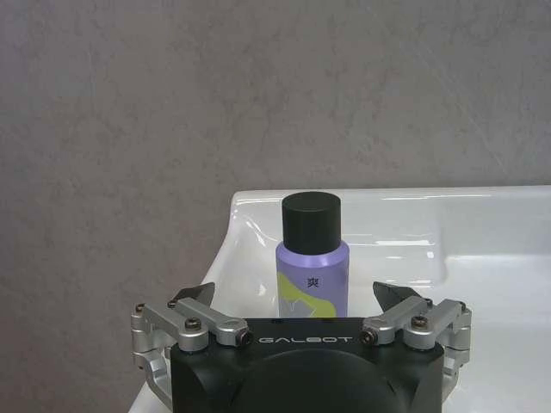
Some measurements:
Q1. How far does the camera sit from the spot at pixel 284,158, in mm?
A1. 372 millimetres

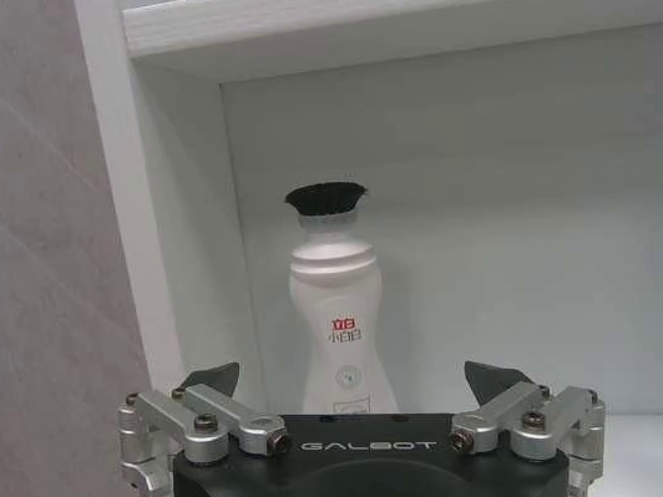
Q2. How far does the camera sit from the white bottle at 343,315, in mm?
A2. 216 millimetres

